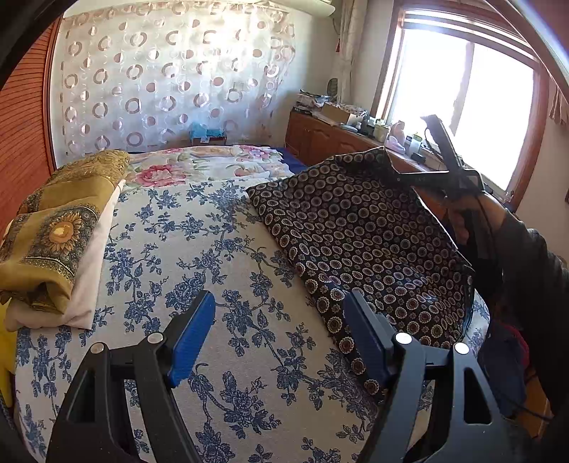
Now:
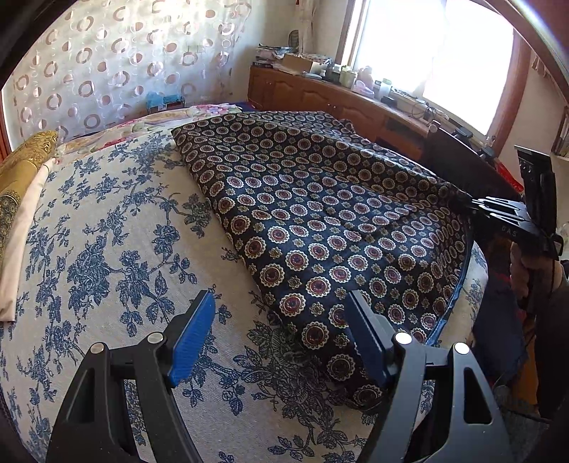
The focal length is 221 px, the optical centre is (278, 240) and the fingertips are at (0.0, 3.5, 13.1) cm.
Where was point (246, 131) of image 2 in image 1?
[307, 199]
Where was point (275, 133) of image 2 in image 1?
[330, 204]
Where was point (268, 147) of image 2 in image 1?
[324, 216]
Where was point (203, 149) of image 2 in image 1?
[276, 212]
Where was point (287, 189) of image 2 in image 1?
[337, 260]
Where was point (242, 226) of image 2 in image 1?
[312, 288]
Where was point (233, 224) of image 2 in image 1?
[306, 285]
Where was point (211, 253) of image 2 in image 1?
[299, 300]
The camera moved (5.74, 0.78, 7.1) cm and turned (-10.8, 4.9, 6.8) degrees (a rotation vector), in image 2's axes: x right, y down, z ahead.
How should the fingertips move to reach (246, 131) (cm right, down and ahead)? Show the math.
Match in image 1: (307, 199)
Lens distortion: too large to triangulate
Depth ≈ 25.6 cm
Right of the camera ≈ -4.1 cm
Down from the camera ≈ -14.0 cm
From the fingertips = (right, down, depth) - fingertips = (-4.1, -14.0, 25.6) - (0.0, 3.5, 13.1) = (-4.1, -17.5, 12.5) cm
Would closing now pinch that exact spot? no
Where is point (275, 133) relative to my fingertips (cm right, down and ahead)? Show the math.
Match in image 1: (330, 204)
Lens distortion: too large to triangulate
Depth ≈ 25.4 cm
Right of the camera ≈ -0.4 cm
Down from the camera ≈ -13.5 cm
From the fingertips = (right, down, depth) - fingertips = (-0.4, -13.5, 25.4) - (0.0, 3.5, 13.1) = (-0.4, -17.0, 12.3) cm
Would closing now pinch that exact spot? no
